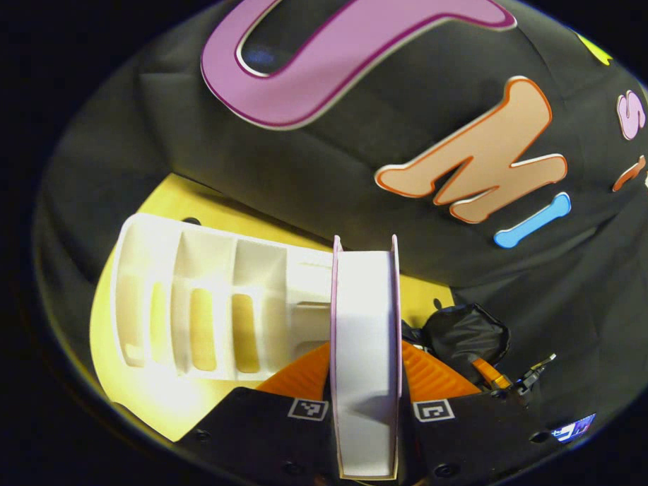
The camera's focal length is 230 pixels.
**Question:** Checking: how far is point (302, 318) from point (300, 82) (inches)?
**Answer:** 13.1 inches

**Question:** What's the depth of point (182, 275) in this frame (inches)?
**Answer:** I'd say 13.5 inches.

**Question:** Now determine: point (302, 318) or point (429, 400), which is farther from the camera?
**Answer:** Point (302, 318) is further away.

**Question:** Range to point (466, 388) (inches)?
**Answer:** 2.8 inches or so.

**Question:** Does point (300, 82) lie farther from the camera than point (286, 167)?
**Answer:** no

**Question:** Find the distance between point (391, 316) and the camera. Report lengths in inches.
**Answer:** Looks like 4.4 inches.

